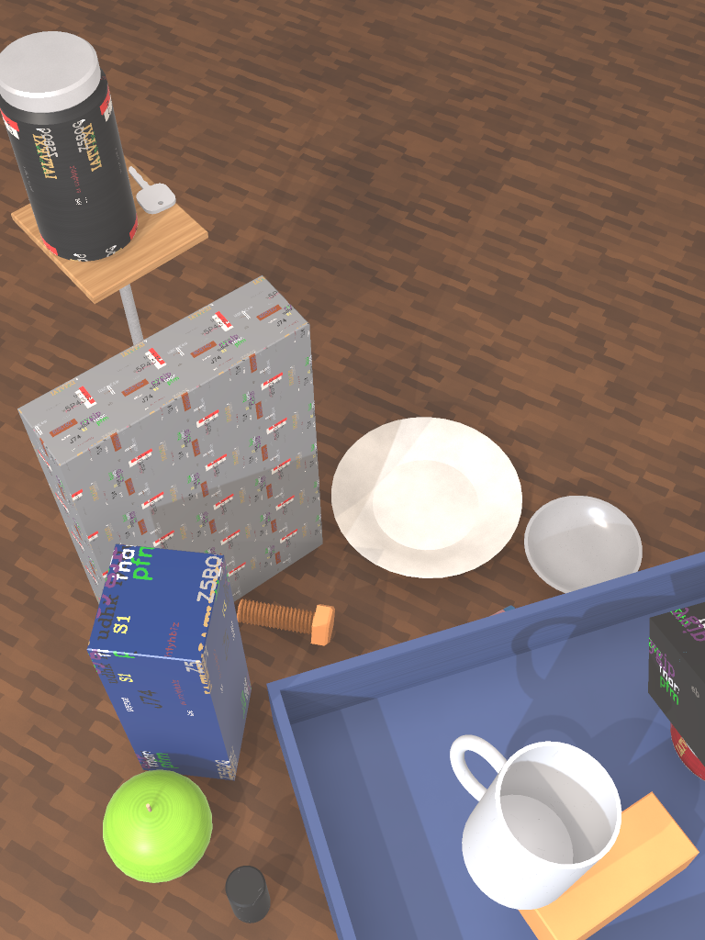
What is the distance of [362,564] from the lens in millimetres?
990

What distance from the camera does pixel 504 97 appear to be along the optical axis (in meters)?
1.33

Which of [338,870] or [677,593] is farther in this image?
[677,593]

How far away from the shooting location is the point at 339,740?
2.955ft

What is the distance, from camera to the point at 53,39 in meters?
0.73

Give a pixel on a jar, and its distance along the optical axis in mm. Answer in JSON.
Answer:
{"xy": [67, 145], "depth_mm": 729}

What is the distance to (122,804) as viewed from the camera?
0.81 metres

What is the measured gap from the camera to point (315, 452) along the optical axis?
88.2 cm

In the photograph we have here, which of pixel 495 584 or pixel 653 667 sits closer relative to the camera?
pixel 653 667

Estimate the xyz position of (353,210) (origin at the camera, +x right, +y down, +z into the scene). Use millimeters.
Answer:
(1, -274, 1227)

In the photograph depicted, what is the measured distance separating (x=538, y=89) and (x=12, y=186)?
0.60 metres

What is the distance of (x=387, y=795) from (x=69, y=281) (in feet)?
2.02

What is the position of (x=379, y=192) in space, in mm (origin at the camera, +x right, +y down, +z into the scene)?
(29, -297, 1242)

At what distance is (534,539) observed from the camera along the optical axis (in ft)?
3.24

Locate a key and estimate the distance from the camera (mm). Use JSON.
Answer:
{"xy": [152, 195], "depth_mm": 853}

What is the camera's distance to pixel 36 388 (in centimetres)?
109.9

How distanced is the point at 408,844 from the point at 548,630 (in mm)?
198

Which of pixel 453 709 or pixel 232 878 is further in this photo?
pixel 453 709

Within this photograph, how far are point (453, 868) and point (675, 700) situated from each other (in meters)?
0.20
